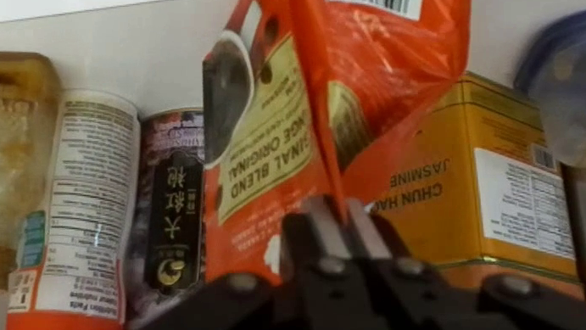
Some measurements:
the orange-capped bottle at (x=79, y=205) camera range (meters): 0.314
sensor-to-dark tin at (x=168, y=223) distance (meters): 0.339
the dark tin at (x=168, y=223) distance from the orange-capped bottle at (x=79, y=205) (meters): 0.050
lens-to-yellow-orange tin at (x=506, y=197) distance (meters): 0.321
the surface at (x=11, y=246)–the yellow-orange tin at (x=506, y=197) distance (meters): 0.243
